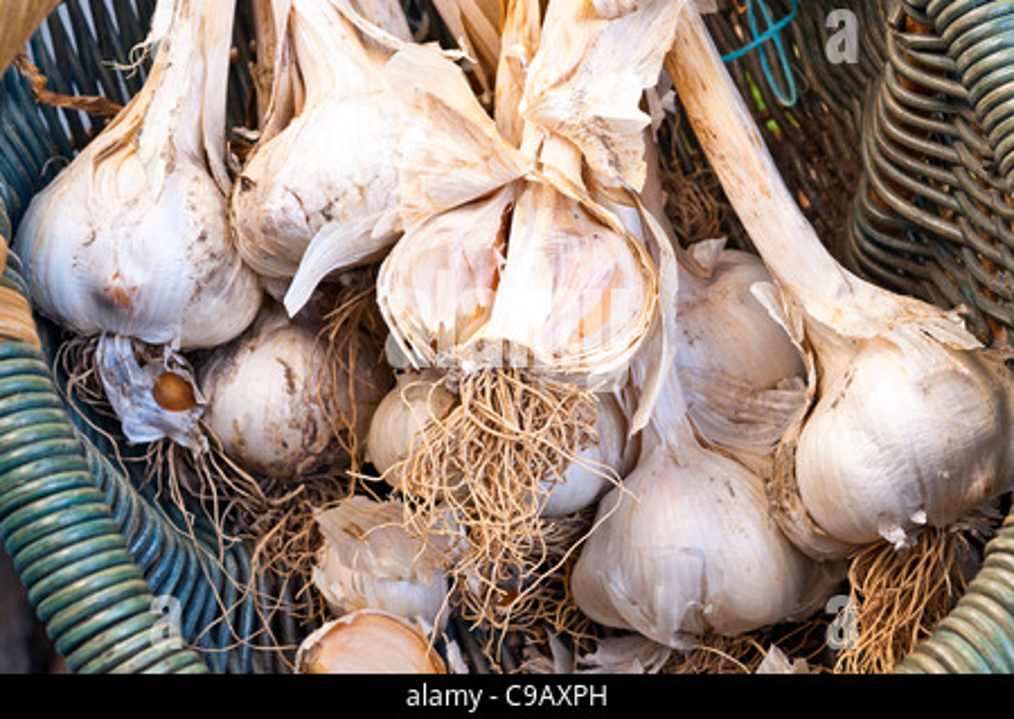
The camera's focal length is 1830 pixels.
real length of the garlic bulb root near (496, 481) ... 2.0 inches
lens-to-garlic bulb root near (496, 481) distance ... 14.9 inches
